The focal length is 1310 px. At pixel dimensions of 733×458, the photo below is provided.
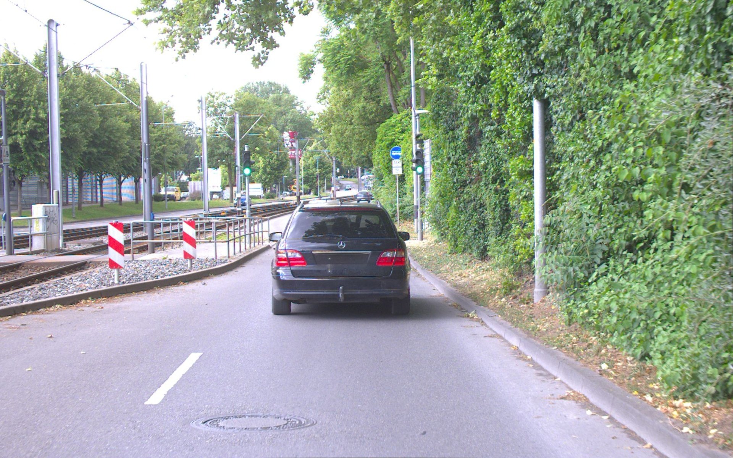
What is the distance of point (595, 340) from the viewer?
12178mm

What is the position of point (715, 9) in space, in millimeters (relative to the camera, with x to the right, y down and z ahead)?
(1873, -1135, 6965)

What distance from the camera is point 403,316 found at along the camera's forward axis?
16.5 metres

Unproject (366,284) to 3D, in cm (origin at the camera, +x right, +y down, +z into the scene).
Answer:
(3, 71, 1553)

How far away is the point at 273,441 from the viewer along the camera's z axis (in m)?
8.19

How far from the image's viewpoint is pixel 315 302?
52.4ft

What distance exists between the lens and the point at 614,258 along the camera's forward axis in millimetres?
13066

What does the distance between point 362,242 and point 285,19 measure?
476 inches

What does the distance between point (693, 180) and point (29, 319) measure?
11225 mm

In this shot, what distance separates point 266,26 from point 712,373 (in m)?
19.8

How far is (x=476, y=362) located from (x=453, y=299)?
734cm

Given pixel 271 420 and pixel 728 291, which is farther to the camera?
pixel 271 420

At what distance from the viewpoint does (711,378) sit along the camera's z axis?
7.68 m

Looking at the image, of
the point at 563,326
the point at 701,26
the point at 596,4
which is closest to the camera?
the point at 701,26

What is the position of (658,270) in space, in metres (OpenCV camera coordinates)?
(2.43, 0.38, 10.79)

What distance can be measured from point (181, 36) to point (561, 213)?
1537cm

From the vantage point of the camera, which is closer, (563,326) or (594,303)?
(594,303)

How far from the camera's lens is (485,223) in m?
25.6

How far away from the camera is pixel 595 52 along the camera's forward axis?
40.1ft

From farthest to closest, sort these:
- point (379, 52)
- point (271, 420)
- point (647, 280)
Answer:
point (379, 52)
point (647, 280)
point (271, 420)

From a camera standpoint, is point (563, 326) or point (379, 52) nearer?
point (563, 326)

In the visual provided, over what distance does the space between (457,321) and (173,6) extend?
13963 mm

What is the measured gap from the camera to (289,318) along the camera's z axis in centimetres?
1651
